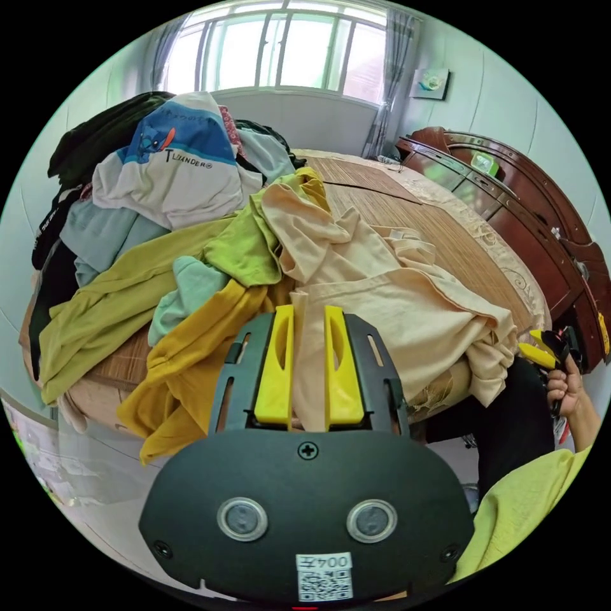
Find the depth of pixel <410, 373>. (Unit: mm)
263 millimeters
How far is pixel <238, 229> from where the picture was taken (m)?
0.316 meters
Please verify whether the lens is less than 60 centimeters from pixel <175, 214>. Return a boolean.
true
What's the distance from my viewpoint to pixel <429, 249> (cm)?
40.4 centimeters
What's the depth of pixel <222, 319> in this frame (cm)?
19.7 centimeters
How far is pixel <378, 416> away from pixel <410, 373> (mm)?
256 millimeters
